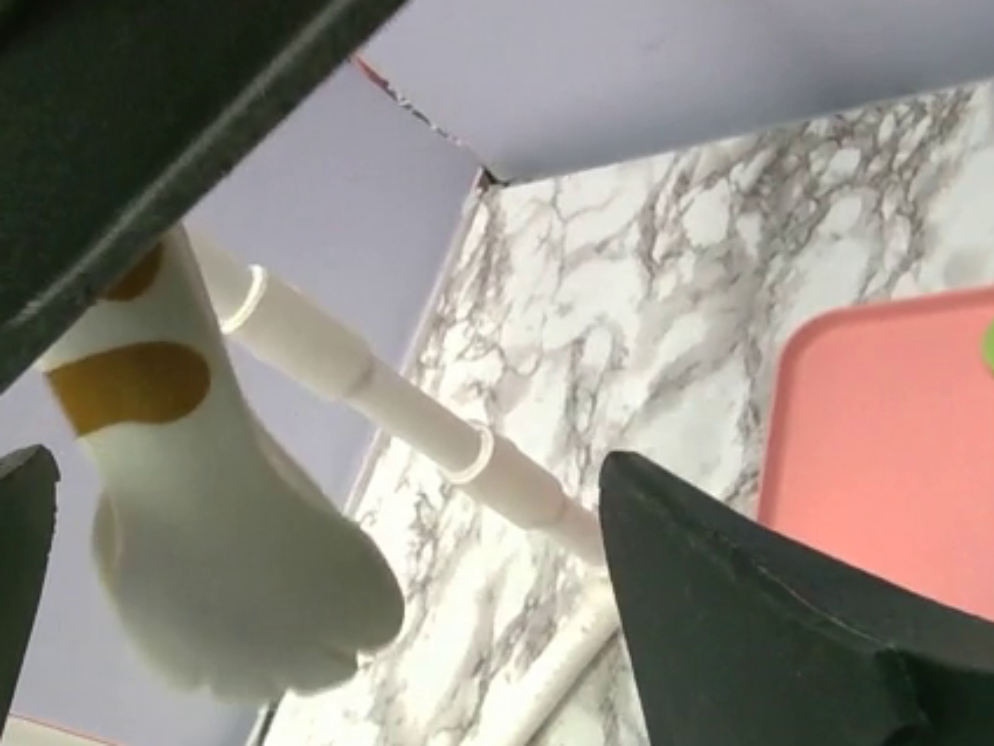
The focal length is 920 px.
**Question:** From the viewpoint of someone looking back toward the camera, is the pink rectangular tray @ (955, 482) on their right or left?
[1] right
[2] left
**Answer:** [2]

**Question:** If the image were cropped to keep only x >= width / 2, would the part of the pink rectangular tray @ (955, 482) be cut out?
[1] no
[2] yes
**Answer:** [1]

